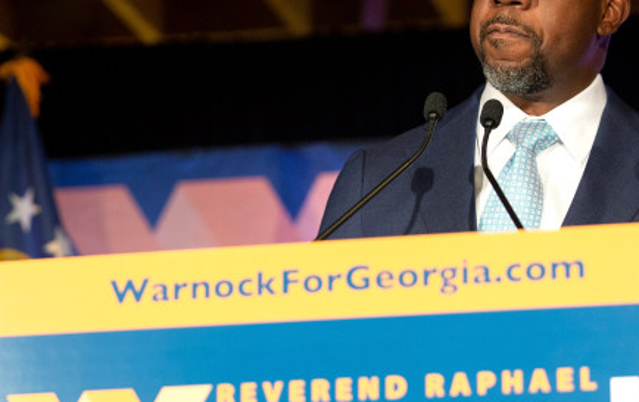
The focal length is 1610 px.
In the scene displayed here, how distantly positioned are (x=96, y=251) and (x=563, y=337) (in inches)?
148

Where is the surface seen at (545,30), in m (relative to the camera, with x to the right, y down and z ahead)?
(0.31, -0.24, 2.24)

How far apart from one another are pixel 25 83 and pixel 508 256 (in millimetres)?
3672

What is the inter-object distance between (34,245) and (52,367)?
324 cm

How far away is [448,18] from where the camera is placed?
18.6 ft

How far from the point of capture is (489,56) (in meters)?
2.19

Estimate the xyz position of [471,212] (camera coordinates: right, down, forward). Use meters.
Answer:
(0.20, 0.02, 2.13)

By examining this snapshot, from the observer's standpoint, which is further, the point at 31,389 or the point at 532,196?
the point at 532,196

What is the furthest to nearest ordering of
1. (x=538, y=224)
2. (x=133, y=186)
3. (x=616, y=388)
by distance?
(x=133, y=186) → (x=538, y=224) → (x=616, y=388)

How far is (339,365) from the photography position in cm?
151

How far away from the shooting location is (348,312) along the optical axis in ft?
4.99

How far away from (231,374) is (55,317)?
7.4 inches

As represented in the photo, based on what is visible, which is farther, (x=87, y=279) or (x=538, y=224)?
(x=538, y=224)

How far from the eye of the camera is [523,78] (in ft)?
7.27

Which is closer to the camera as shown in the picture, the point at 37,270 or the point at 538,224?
the point at 37,270

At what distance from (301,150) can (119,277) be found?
3.45 meters

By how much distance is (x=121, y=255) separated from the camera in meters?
1.57

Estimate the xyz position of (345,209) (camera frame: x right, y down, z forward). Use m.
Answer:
(0.03, 0.01, 2.19)

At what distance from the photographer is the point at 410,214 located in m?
2.18

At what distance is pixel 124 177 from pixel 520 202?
3.11m

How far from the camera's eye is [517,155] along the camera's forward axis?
219cm

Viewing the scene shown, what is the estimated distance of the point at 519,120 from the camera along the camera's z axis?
2223 millimetres

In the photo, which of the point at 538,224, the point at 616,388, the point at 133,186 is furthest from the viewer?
the point at 133,186
